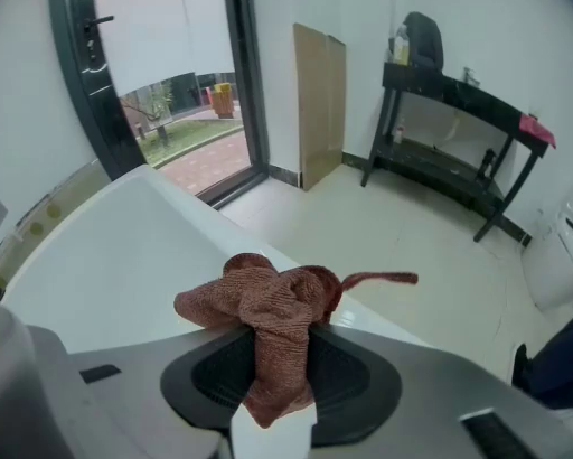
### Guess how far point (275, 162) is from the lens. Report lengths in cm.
120.4 cm.

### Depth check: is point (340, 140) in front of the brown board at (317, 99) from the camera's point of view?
No.

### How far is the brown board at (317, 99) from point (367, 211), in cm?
76.6 cm.

